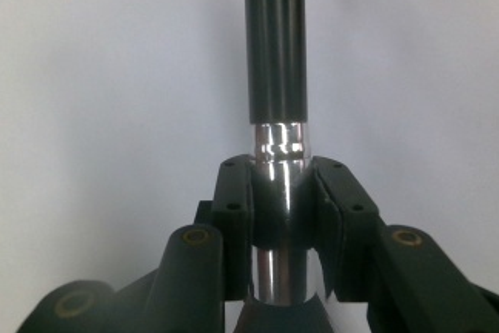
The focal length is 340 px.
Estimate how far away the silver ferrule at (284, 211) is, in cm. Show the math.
True size ≈ 4.7 cm
Endpoints: (284, 124), (284, 304)
Apparent size = 304 - 124 = 180 px
Depth = focal length * true size / apparent size = 340 * 4.7 / 180 = 8.9 cm
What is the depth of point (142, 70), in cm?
16.2
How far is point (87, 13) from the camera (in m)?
0.168
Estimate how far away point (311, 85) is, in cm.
15.5
